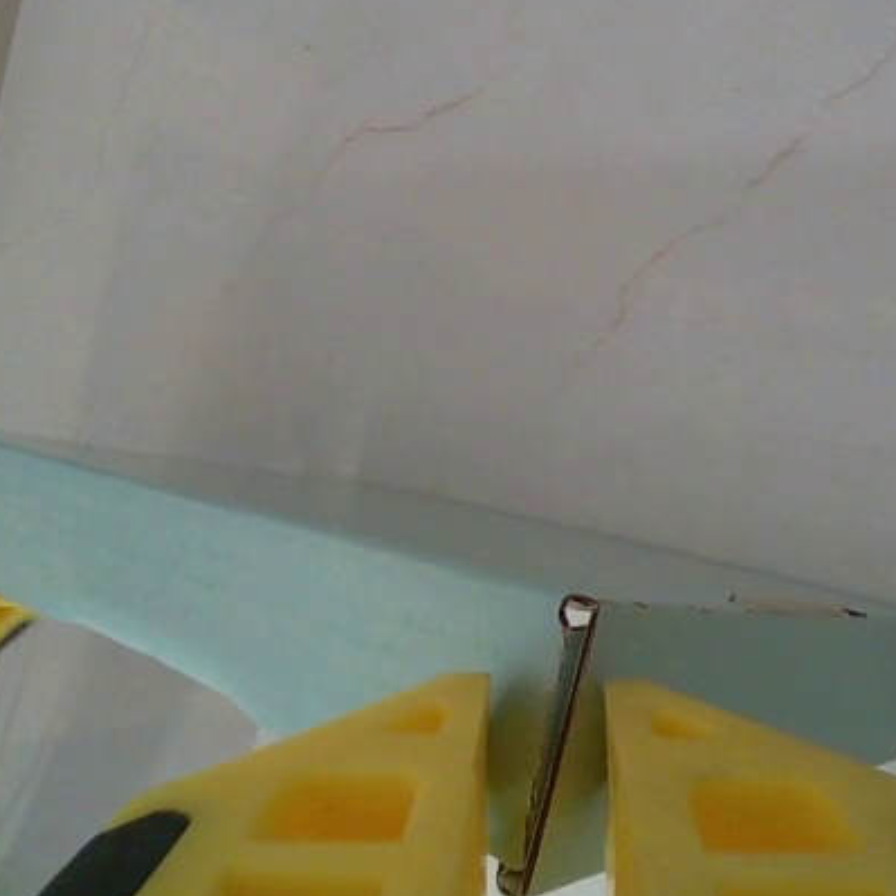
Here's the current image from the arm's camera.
The paper box at <272, 582> is located 4.9 cm from the end effector's fingertips.
